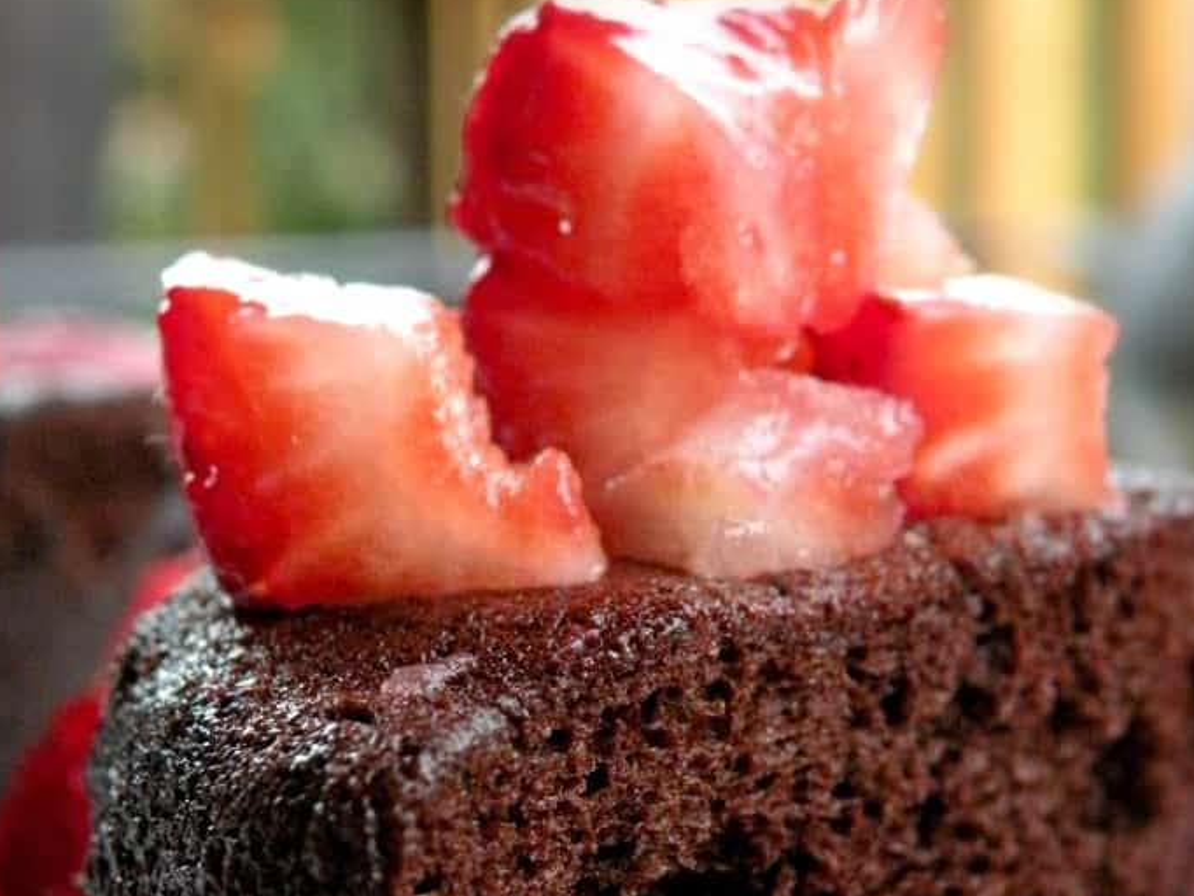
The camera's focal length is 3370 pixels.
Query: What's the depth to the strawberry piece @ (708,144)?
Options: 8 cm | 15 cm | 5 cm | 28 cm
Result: 15 cm
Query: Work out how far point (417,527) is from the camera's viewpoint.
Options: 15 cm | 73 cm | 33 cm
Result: 15 cm
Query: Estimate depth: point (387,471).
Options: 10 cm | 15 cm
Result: 15 cm
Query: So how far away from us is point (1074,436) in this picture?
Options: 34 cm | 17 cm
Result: 17 cm
